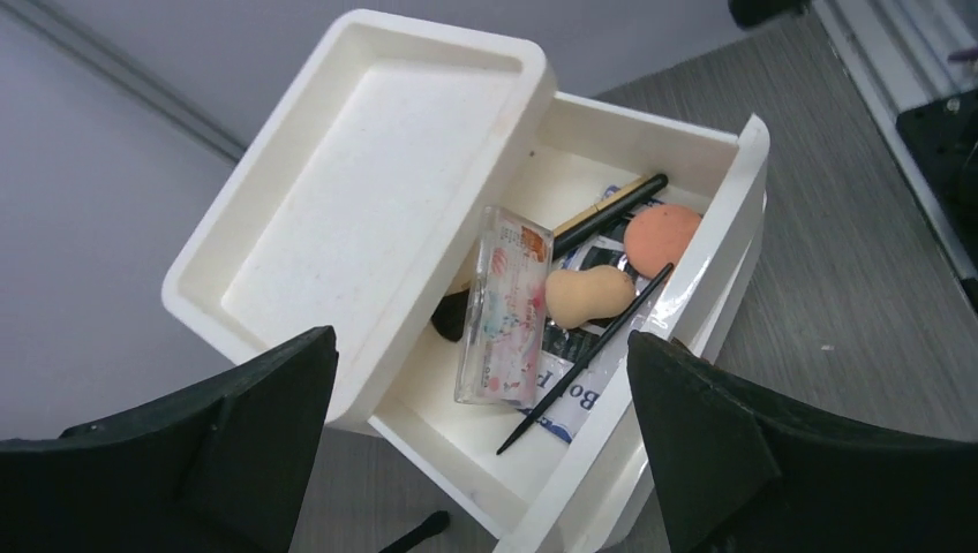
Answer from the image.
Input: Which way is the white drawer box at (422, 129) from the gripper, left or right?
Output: left
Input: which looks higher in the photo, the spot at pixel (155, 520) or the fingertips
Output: the fingertips
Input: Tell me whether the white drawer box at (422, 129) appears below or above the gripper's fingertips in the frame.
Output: above
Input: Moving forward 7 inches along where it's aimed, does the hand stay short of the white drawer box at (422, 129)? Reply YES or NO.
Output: YES
